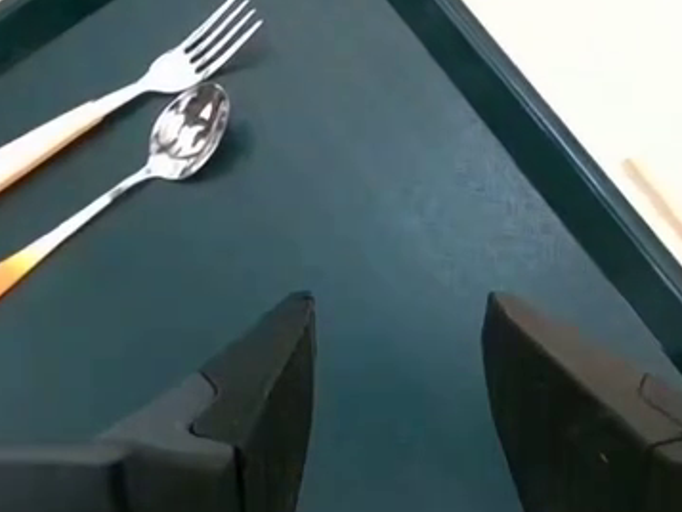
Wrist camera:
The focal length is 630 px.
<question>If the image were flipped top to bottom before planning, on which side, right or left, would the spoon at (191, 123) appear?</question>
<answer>Left</answer>
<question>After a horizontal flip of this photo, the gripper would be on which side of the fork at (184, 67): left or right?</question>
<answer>Left</answer>
